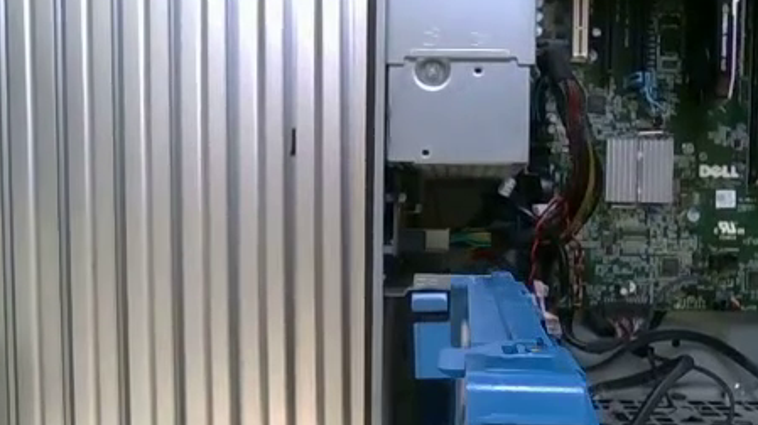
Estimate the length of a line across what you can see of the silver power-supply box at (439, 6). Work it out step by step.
Real size ≈ 6.4 cm
Edge pixels: (386, 5), (533, 8)
Apparent size = √((533 − 386)² + (8 − 5)²) = 147 px
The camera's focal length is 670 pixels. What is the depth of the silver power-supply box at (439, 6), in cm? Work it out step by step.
Depth = focal length × real size / apparent size = 670 × 6.4 / 147 = 29.2 cm
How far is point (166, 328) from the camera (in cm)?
45.9
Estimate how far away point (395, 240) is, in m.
0.321
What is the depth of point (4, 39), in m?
0.450
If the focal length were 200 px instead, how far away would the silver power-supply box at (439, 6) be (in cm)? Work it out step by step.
Depth = focal length × real size / apparent size = 200 × 6.4 / 147 = 8.7 cm
